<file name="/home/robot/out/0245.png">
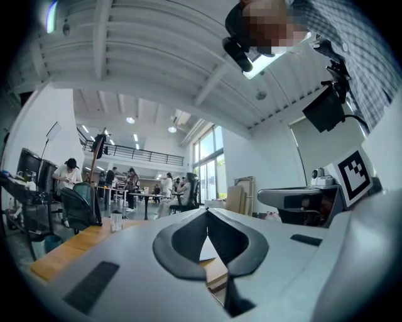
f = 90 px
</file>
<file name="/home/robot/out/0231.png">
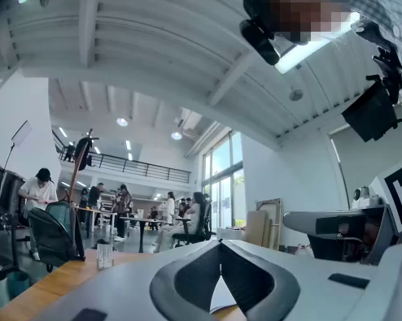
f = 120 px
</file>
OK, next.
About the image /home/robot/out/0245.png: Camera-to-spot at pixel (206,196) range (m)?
Roughly 4.72 m from the viewpoint.
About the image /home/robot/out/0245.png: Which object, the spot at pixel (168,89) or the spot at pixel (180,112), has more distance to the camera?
The spot at pixel (180,112), I'd say.
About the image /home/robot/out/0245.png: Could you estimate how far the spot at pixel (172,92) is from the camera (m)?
That's 1.52 m.
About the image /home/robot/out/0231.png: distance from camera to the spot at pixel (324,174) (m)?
I'd estimate 1.62 m.
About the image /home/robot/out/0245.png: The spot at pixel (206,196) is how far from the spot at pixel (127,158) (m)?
Estimated: 5.31 m.
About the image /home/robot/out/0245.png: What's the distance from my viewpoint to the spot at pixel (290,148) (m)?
1.82 m or so.
